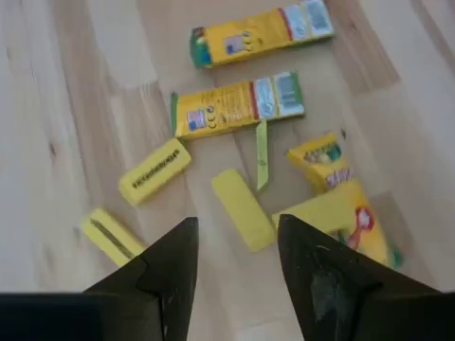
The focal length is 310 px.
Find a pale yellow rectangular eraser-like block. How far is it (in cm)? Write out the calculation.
Location: (109, 235)
Edges: (101, 248), (122, 225)
Apparent size = √((122 - 101)² + (248 - 225)²) = 31 px
Real size ≈ 2.2 cm
Depth = focal length · real size / apparent size = 310 · 2.2 / 31 = 22.0 cm
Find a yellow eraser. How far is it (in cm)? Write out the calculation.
Location: (161, 166)
Edges: (123, 196), (184, 148)
Apparent size = √((184 - 123)² + (196 - 148)²) = 78 px
Real size ≈ 6.0 cm
Depth = focal length · real size / apparent size = 310 · 6.0 / 78 = 23.8 cm
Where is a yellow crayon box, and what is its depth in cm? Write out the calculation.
Location: (292, 25)
Edges: (191, 51), (328, 16)
Apparent size = √((328 - 191)² + (51 - 16)²) = 141 px
Real size ≈ 11.4 cm
Depth = focal length · real size / apparent size = 310 · 11.4 / 141 = 25.1 cm
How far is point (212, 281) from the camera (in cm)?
21.9
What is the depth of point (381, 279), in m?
0.06
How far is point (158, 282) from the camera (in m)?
0.06
